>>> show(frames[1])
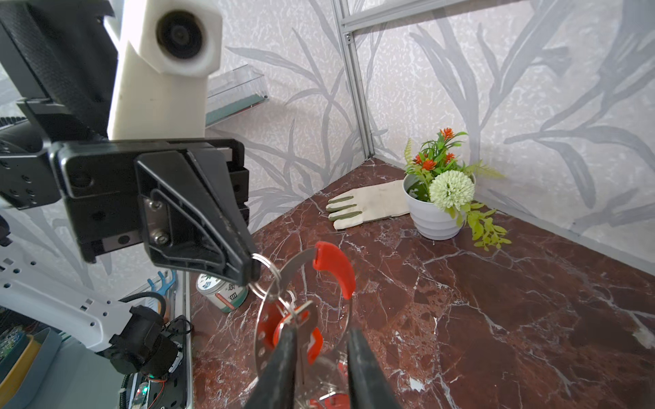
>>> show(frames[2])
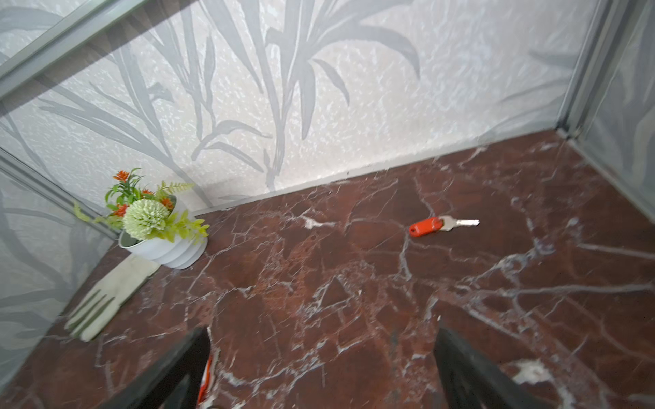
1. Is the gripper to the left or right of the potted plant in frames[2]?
right
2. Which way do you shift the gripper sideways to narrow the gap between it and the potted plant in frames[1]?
right
